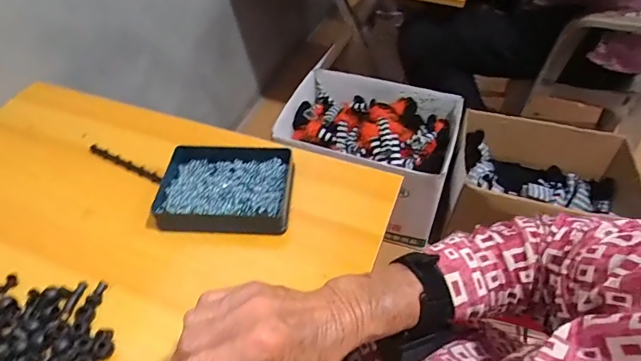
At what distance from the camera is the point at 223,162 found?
20.60 inches

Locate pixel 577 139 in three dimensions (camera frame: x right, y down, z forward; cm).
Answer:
(59.7, -9.5, 96.8)

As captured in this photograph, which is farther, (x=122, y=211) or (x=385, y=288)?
(x=122, y=211)

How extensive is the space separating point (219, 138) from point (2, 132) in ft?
1.00

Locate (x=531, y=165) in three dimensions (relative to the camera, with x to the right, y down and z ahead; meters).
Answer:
(0.528, -0.038, 1.040)

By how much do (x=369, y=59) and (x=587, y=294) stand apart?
1169 millimetres

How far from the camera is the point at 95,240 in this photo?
1.509 ft

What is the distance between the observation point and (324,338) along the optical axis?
0.940ft

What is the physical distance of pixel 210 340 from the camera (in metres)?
0.27

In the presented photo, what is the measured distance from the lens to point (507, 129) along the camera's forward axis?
3.267 ft

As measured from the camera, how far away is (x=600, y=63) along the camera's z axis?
86.2 cm

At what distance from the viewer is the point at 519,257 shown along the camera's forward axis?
0.35 m

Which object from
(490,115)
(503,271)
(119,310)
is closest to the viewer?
(503,271)

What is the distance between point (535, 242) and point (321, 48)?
4.649 feet

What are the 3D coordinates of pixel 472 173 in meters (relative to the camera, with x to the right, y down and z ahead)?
(0.359, -0.018, 0.983)

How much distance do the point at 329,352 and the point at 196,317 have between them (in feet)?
0.31

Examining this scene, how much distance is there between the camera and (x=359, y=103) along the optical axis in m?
1.01

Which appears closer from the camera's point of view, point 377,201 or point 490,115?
point 377,201

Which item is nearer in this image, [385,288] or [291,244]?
[385,288]

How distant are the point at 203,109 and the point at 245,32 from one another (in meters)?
0.60

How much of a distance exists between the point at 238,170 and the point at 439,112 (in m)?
0.67

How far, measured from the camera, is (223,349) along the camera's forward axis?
0.26 metres

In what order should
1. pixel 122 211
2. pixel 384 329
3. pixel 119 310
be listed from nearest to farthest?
pixel 384 329 < pixel 119 310 < pixel 122 211
